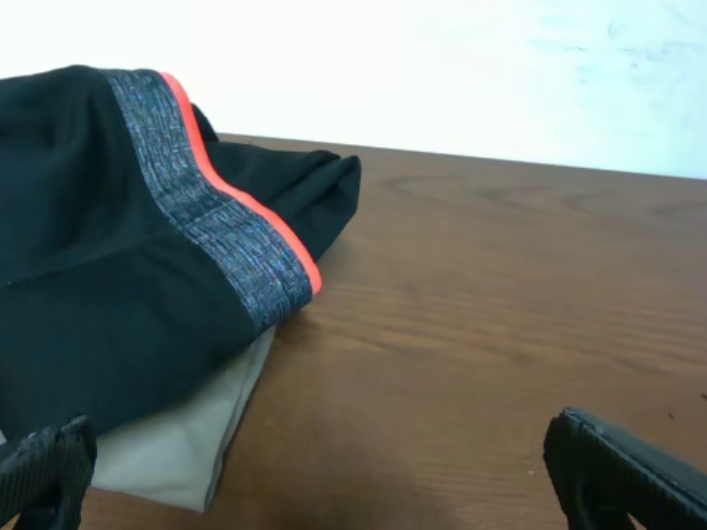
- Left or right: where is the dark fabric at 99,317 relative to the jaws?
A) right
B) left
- B)
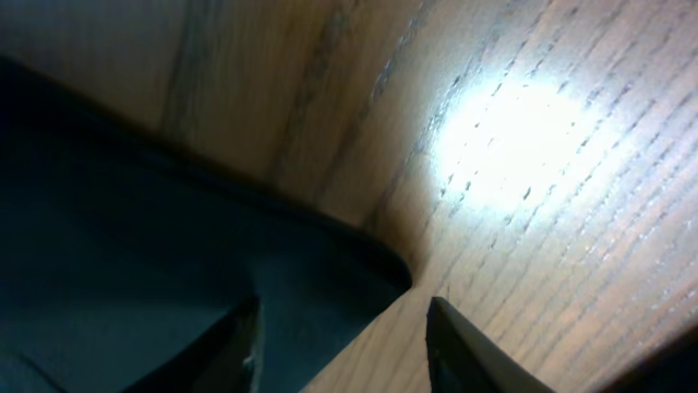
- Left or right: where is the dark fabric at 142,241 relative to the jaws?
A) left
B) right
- A)
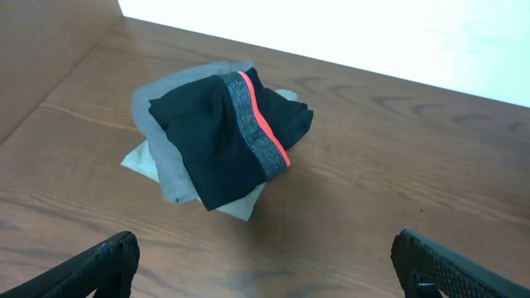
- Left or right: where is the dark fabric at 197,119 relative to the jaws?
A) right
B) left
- B)
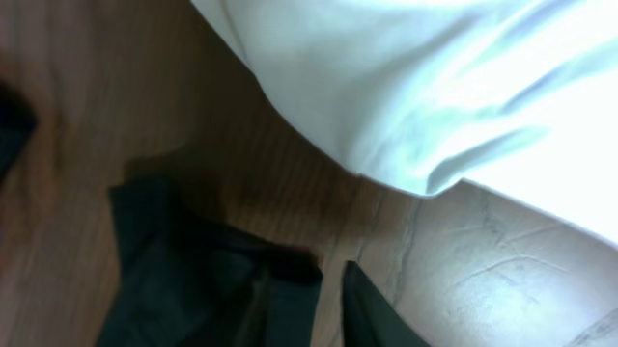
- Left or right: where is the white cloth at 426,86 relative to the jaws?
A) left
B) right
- B)
